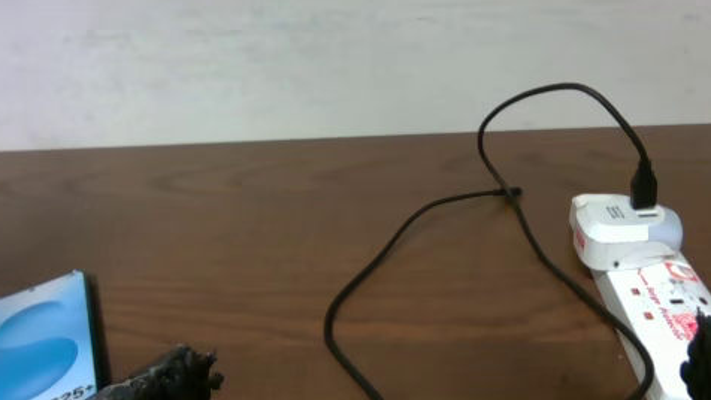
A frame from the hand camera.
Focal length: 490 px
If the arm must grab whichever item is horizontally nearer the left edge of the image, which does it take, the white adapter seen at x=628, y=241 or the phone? the phone
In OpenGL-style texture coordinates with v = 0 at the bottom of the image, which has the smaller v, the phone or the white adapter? the phone
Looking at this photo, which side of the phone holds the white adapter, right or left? right
